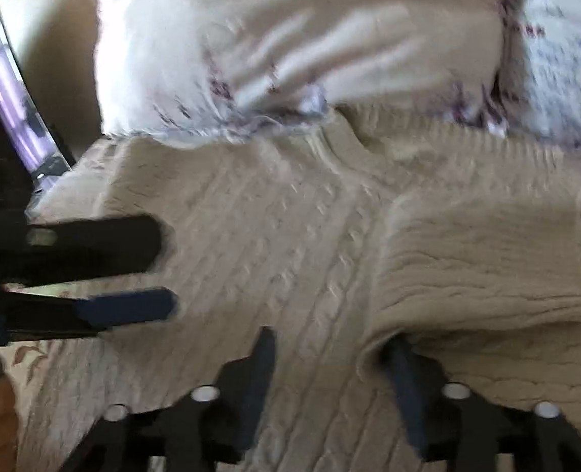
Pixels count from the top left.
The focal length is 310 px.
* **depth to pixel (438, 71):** 19.4 cm
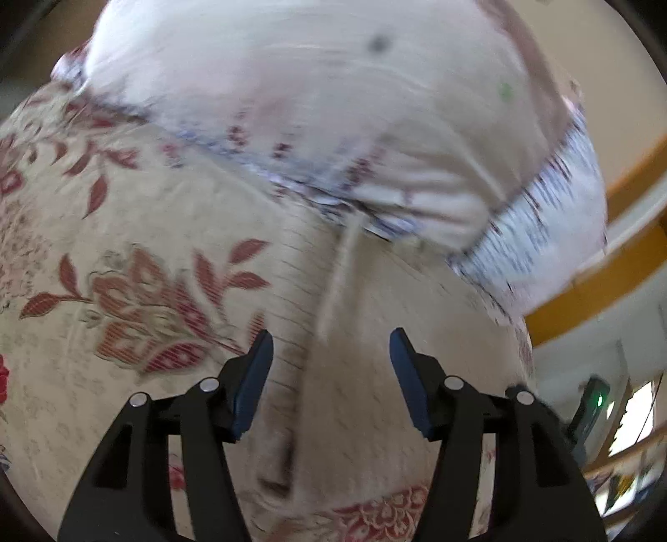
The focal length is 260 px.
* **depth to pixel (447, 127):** 16.6 cm
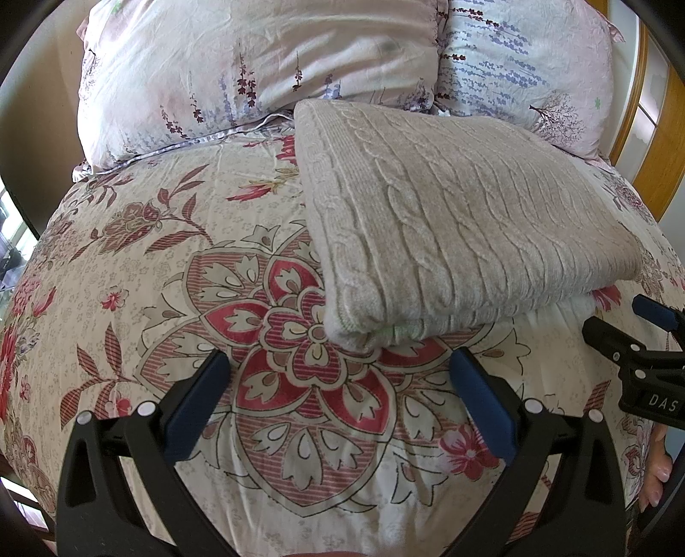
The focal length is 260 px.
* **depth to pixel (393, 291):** 8.9 cm
